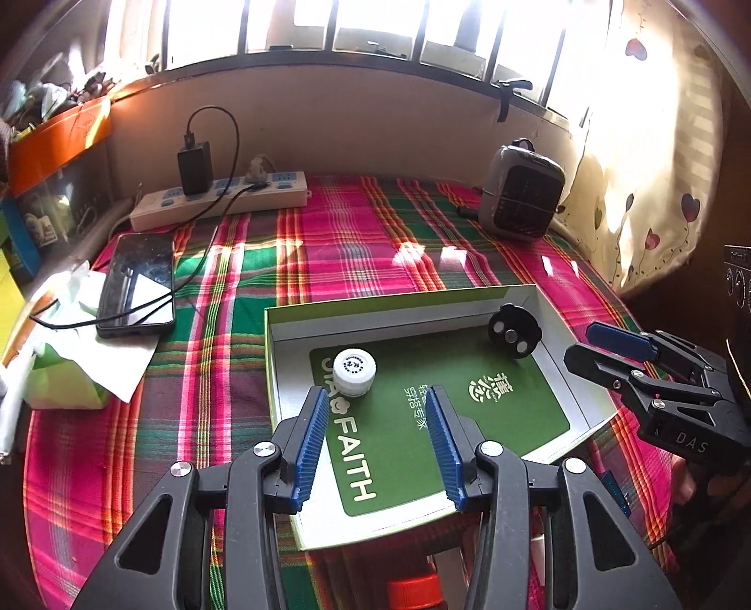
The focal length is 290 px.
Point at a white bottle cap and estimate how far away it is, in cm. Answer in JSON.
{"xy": [355, 372], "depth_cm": 17.9}
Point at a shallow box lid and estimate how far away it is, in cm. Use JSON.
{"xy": [394, 303], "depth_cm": 21.2}
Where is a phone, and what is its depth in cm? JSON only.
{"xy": [136, 284], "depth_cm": 19.7}
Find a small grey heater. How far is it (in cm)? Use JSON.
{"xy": [521, 197], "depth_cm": 33.0}
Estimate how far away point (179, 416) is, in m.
0.155
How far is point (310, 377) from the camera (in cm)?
19.1
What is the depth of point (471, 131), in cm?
42.5
